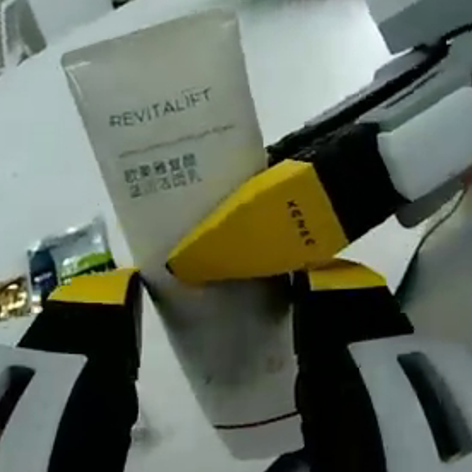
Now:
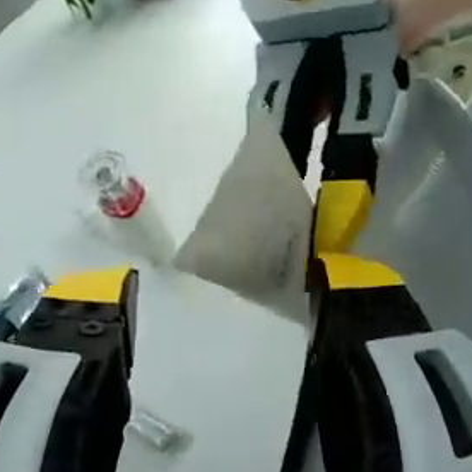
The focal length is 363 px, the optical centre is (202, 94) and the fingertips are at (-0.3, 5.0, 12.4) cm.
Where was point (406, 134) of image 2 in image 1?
out of view
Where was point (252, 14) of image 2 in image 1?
[372, 10]
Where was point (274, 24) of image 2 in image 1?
[392, 25]
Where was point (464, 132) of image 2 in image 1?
out of view
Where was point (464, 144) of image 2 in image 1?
out of view
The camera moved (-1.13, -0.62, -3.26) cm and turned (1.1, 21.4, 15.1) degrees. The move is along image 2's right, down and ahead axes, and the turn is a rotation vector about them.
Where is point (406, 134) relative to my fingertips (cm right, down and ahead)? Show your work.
Same point in image 1: out of view, so can't triangulate
Depth: about 25.5 cm
Right of the camera: about 16.2 cm
Down from the camera: about 3.2 cm
Offset = (right, down, depth) - fingertips = (16.2, 3.2, 25.5) - (-0.3, 5.0, 12.4) = (16.5, -1.8, 13.1) cm
Between the fingers? no
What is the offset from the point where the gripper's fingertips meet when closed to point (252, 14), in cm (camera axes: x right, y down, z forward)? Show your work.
Same point in image 1: (372, 10)
Lens distortion: too large to triangulate
Depth: about 19.2 cm
Right of the camera = (x - centre x) * depth / focal length = (252 - 202) * 19.2 / 363 = 2.6 cm
Down from the camera = (y - centre y) * depth / focal length = (14 - 94) * 19.2 / 363 = -4.2 cm
Offset = (right, down, depth) - fingertips = (2.6, -4.2, 19.2) - (-0.3, 5.0, 12.4) = (2.9, -9.2, 6.8) cm
Between the fingers? no
